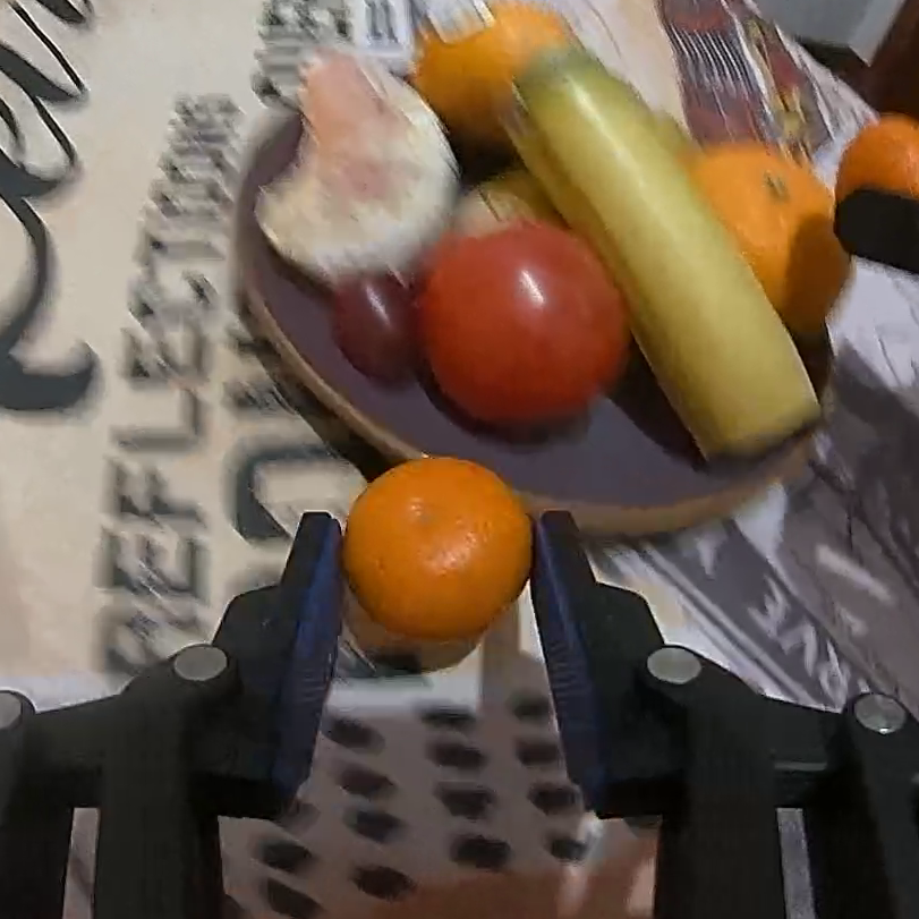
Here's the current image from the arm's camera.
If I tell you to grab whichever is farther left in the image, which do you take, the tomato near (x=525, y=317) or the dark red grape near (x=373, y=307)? the dark red grape
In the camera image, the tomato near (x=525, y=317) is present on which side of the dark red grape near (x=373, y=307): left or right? right
